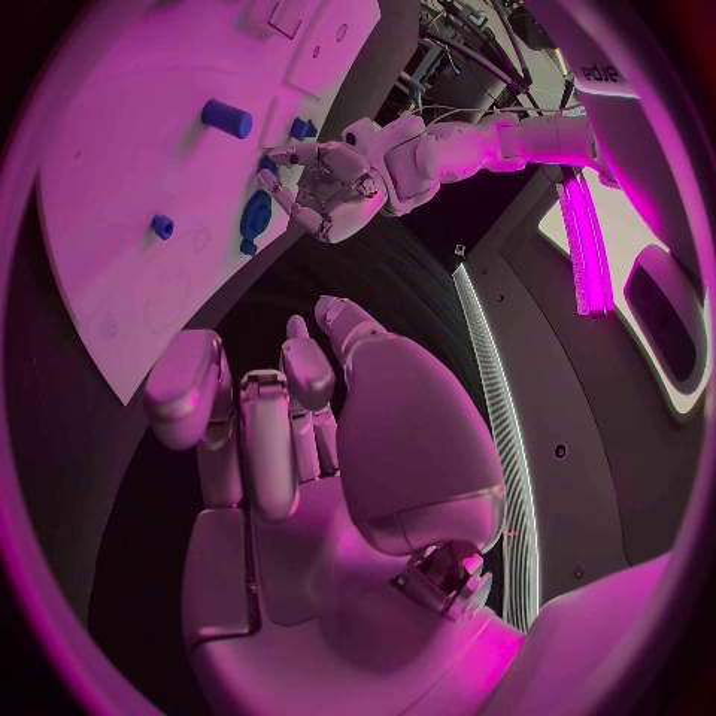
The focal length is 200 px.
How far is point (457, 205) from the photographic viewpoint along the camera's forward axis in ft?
7.53

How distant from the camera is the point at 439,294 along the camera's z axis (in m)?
2.08

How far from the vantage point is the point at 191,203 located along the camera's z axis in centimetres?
12.5

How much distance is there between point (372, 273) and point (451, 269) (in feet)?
7.07

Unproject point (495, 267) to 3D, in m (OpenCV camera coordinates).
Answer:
(1.870, -0.927, 2.103)

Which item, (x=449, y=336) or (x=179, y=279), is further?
(x=449, y=336)

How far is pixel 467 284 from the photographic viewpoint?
253.2 centimetres

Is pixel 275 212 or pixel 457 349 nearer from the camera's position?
pixel 275 212

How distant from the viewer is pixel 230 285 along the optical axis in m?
0.30

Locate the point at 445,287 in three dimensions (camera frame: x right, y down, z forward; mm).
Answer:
(1200, -719, 2349)

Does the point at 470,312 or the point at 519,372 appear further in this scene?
the point at 470,312

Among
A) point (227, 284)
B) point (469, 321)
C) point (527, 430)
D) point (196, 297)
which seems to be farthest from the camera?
point (469, 321)

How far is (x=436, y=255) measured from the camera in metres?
2.77

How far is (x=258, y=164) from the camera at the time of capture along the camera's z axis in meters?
0.19

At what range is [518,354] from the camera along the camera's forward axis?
150.0 cm

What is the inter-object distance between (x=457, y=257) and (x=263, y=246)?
10.573 ft

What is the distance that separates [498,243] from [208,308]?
3.19m

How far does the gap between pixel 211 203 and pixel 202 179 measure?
0.100 ft

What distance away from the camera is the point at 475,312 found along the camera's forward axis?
2.22m

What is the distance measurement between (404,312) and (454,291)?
1.61 m

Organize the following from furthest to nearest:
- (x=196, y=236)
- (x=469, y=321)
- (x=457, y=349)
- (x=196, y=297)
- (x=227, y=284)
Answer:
(x=469, y=321)
(x=457, y=349)
(x=227, y=284)
(x=196, y=297)
(x=196, y=236)

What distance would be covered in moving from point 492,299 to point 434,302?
33.81 inches

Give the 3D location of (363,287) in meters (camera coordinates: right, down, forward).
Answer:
(0.074, -0.364, 1.271)
